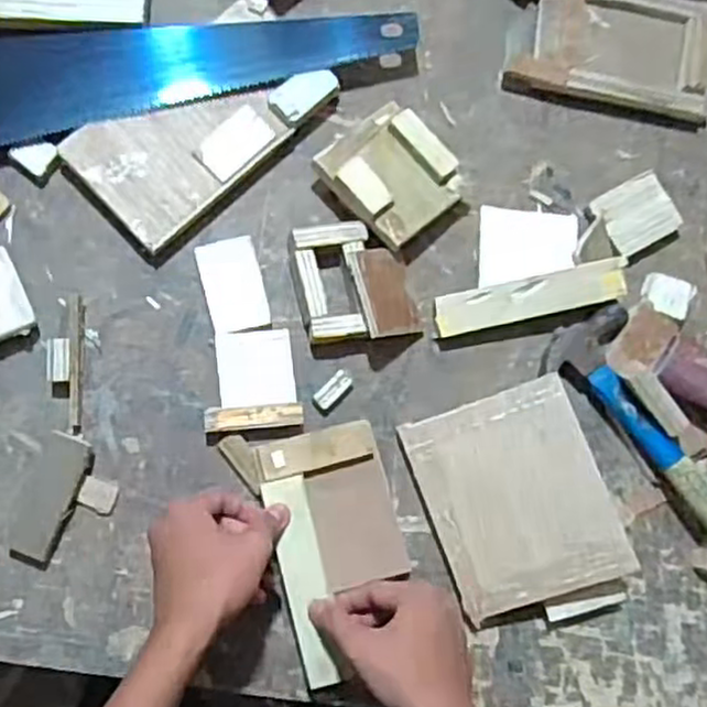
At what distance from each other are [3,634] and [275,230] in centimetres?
39.1

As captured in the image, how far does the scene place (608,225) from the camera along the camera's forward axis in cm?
71.2

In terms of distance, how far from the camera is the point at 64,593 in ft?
1.930

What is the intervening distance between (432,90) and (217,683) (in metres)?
0.532

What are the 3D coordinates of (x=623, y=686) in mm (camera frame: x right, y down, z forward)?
(210, 263, 649)

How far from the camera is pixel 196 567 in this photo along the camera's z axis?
0.507 meters

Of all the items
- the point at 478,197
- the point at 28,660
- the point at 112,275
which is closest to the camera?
the point at 28,660

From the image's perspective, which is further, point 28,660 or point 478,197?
point 478,197

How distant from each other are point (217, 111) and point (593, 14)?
1.150 ft

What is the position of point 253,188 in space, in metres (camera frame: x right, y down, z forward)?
(-0.087, -0.142, 0.681)

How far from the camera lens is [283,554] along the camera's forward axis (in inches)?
23.35

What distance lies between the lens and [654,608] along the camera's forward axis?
0.665 metres

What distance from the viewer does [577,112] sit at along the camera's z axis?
0.739 meters

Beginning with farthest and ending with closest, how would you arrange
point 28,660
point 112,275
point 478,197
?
point 478,197
point 112,275
point 28,660

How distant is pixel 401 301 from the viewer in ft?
2.171

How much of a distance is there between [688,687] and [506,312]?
1.085 ft

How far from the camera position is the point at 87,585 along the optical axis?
1.941 feet

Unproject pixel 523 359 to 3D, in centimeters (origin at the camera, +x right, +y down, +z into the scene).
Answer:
(13.9, 0.6, 68.2)

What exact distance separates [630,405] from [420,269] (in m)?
0.201

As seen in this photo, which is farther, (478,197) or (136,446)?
(478,197)

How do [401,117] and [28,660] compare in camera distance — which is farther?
[401,117]

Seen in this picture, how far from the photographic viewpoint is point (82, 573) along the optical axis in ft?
1.943

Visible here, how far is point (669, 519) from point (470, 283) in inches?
9.94
